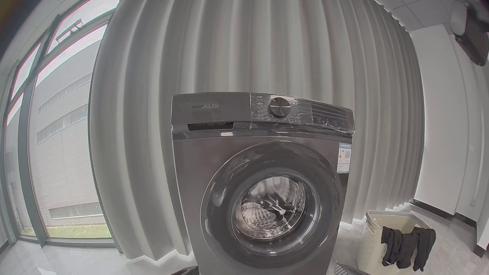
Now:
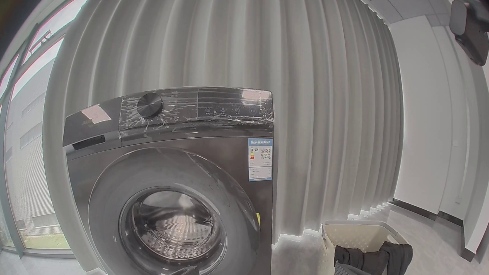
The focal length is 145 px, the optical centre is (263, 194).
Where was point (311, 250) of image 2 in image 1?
[347, 239]
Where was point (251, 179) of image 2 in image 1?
[338, 171]
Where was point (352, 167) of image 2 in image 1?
[382, 168]
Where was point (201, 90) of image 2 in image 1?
[313, 103]
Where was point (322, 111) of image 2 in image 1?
[360, 118]
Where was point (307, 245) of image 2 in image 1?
[343, 235]
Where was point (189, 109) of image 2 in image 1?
[307, 116]
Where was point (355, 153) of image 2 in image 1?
[384, 156]
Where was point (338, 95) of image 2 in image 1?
[372, 104]
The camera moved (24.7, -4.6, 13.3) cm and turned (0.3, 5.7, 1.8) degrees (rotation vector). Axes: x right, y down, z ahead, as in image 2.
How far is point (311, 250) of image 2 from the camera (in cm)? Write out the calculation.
Match in image 1: (347, 239)
Lens distortion: too large to triangulate
Estimated depth ≈ 98.6 cm
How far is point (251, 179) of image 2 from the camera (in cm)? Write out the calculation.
Match in image 1: (338, 171)
Lens distortion: too large to triangulate
Estimated depth ≈ 37.6 cm
